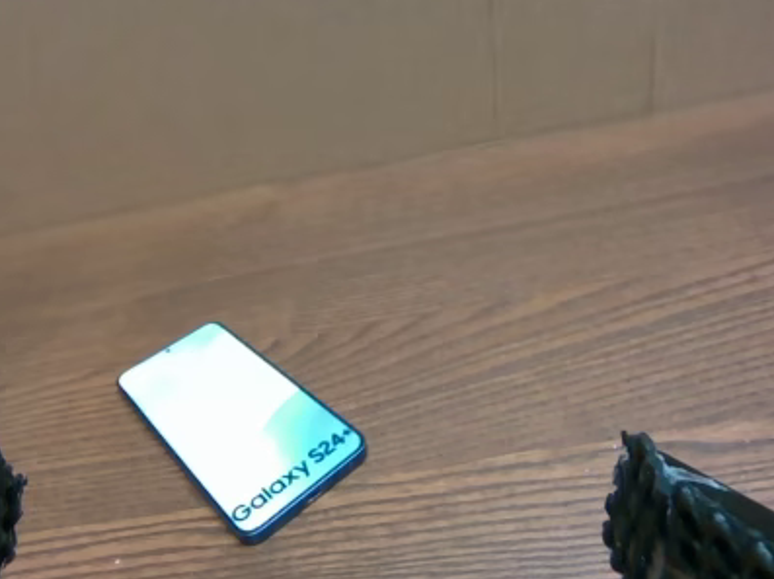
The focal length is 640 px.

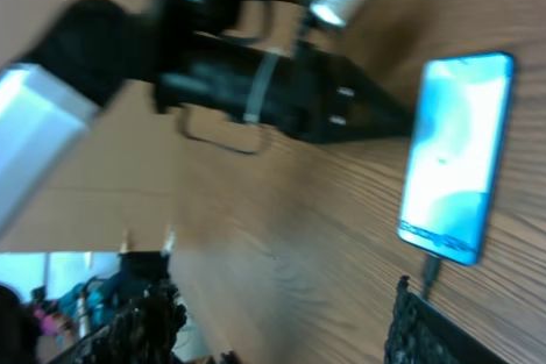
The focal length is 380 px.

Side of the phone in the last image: right.
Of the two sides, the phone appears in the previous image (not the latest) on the left.
